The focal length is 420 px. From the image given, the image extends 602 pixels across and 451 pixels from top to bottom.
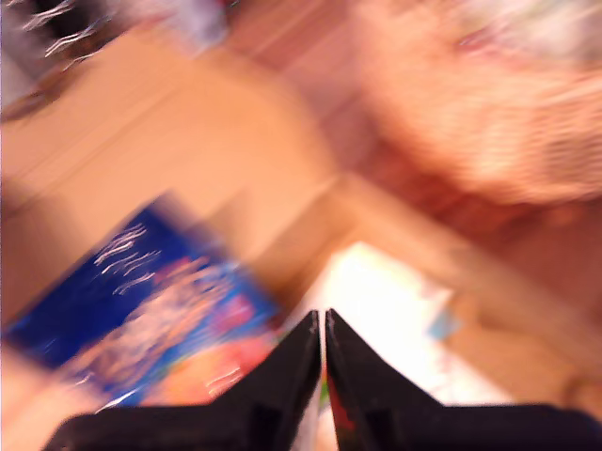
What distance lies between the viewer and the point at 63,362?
224 mm

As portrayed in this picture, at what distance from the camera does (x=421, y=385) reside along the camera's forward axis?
0.265 meters

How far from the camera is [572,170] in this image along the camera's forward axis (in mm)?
256

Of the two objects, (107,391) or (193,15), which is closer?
(107,391)

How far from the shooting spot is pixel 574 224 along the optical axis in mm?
306

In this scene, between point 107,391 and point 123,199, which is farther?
point 123,199

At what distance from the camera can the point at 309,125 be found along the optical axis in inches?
15.90

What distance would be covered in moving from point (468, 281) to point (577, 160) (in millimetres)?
101

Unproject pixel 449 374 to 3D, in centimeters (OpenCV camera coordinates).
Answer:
(8.8, 9.0, 26.6)

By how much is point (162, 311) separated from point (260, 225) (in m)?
0.079

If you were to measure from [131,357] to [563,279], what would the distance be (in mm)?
275

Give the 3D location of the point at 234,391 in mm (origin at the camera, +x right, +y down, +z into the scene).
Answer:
(-14, 32, 85)

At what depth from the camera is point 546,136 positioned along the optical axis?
9.37 inches

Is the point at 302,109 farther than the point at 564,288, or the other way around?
the point at 302,109

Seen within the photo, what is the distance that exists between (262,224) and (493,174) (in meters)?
0.152

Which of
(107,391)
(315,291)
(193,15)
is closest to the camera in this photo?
(107,391)

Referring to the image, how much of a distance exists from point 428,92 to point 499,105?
4.1 cm

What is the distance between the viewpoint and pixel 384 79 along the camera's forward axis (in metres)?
0.276

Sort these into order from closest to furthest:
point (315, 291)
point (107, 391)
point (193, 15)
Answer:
point (107, 391) → point (315, 291) → point (193, 15)

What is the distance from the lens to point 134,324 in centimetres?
23.2

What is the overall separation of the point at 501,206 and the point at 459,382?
13.8 cm

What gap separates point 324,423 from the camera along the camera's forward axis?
26.3cm

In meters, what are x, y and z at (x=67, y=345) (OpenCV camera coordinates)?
(-0.127, 0.061, 0.226)
